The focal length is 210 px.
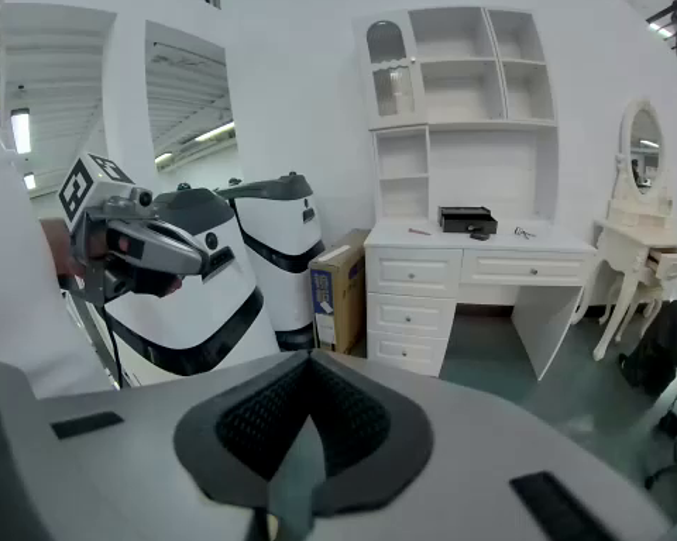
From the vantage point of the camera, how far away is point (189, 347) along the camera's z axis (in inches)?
18.62

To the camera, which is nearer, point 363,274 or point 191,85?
point 363,274

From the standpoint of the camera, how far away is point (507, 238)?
781 millimetres

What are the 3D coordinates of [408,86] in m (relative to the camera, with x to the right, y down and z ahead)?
(0.368, -0.884, 0.815)

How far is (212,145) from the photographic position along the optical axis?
3.310 metres

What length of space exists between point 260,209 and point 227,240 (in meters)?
0.374

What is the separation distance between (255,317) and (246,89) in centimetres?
174.5

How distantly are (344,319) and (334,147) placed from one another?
42.96 inches

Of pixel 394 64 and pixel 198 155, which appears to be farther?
pixel 198 155

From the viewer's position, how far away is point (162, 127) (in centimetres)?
267.9

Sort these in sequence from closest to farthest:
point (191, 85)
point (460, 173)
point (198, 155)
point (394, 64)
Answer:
point (394, 64)
point (460, 173)
point (191, 85)
point (198, 155)

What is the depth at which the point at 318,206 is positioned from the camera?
4.953 feet

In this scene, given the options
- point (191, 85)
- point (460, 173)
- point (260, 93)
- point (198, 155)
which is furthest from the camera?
point (198, 155)

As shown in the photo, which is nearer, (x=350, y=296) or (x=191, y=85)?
(x=350, y=296)

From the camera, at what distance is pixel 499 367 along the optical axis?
107.2 cm

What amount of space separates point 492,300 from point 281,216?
5.235 feet

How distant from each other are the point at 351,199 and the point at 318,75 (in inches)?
35.33

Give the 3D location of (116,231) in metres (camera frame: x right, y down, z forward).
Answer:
(-0.204, -0.032, 0.134)

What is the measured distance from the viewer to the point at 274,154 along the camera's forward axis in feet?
4.723

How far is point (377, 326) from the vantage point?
3.466 feet

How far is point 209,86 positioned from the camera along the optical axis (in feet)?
6.338

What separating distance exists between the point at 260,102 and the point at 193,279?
154.7 cm

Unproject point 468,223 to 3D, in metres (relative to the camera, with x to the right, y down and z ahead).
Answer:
(0.577, -0.197, 0.863)
